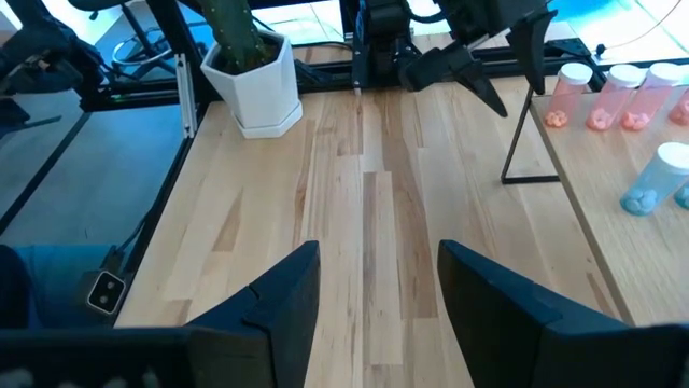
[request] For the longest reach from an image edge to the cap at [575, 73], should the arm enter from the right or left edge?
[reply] left
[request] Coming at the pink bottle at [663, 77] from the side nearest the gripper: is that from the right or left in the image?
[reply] left
